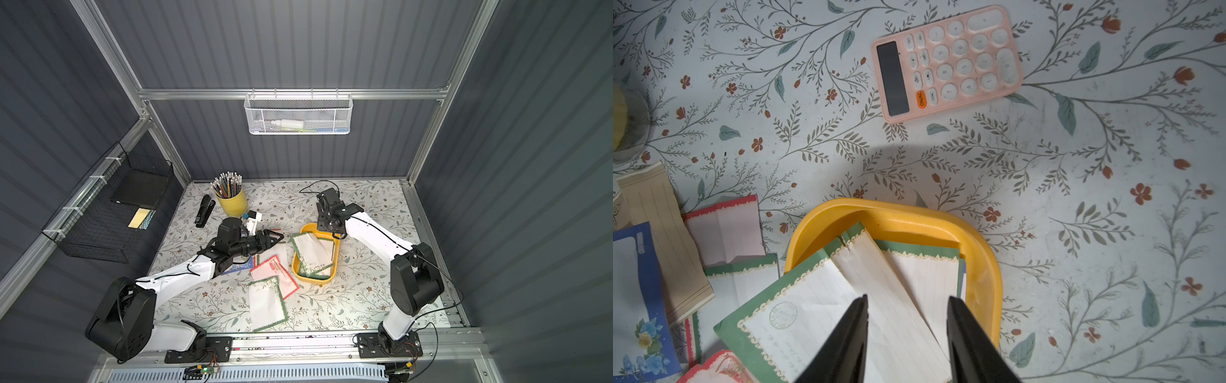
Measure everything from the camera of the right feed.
How far vertically does the pink calculator at pixel [944, 62] sit from the gripper's forward line, in the gripper's own frame? Roughly is fine. Up 4 inches
Determine if the end effector, advanced 10 inches along its pointing direction, would still be short of the pink calculator at pixel [944, 62]. No
Does aligning the hand with the pink calculator at pixel [944, 62] involve moving right? Yes
